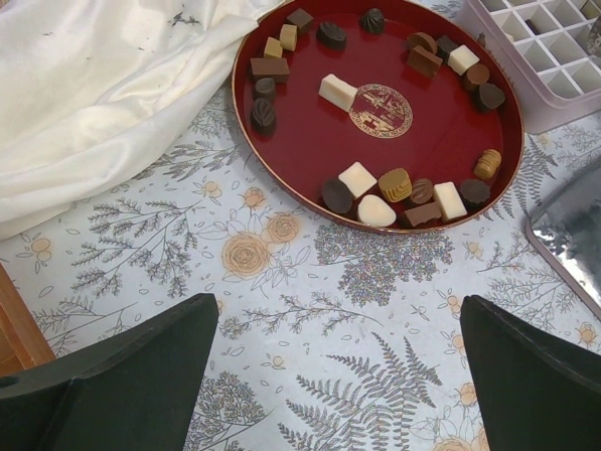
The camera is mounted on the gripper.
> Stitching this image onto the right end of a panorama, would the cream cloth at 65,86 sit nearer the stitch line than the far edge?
yes
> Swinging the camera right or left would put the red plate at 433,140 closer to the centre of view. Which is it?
right
